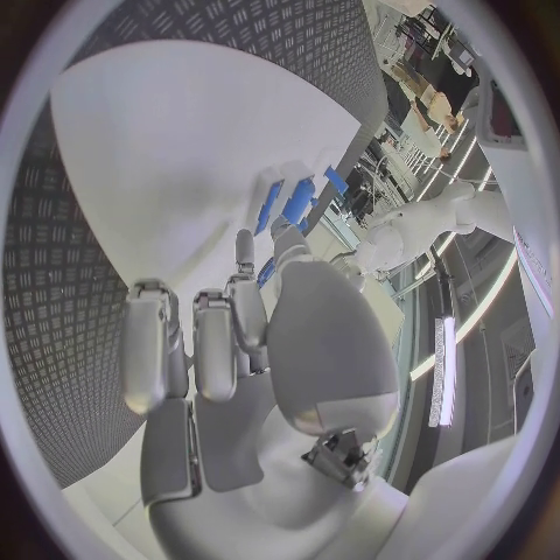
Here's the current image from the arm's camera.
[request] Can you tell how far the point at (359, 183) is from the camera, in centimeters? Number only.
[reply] 138.4
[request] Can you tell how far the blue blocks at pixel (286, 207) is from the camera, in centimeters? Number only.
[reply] 16.0
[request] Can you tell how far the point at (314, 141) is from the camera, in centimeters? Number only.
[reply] 14.4
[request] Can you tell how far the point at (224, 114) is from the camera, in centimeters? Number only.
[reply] 5.7
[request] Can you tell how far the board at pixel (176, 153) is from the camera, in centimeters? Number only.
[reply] 5.2
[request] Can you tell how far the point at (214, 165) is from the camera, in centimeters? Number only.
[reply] 7.4
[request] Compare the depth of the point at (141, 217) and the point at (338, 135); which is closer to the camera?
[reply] point at (141, 217)
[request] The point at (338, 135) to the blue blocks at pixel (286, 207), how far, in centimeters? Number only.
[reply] 13.7
